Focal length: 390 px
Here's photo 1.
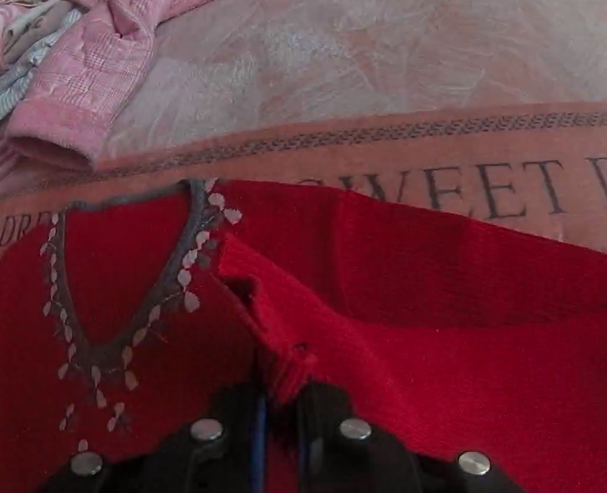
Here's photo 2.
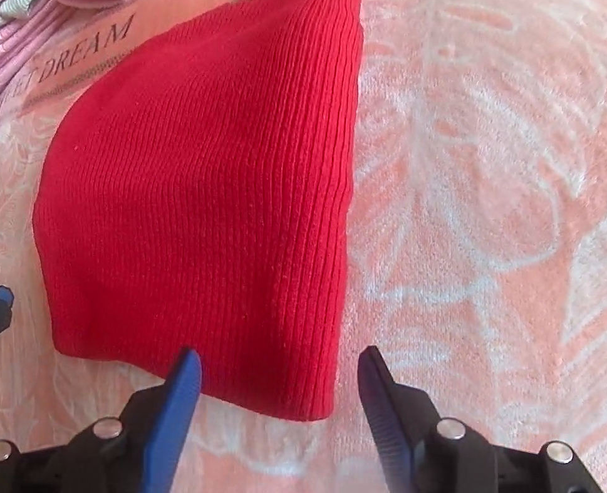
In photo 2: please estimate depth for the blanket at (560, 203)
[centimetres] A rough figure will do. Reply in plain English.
It's 16 cm away.
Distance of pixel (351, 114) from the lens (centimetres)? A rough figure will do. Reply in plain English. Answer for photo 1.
The depth is 28 cm.
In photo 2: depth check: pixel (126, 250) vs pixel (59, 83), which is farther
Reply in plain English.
The more distant is pixel (59, 83).
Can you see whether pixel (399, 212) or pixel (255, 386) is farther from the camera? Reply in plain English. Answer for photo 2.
Looks like pixel (399, 212).
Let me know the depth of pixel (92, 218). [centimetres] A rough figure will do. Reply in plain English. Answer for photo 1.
It's 31 cm away.
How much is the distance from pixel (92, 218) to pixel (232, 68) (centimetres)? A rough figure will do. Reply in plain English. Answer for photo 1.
It comes to 19 cm.
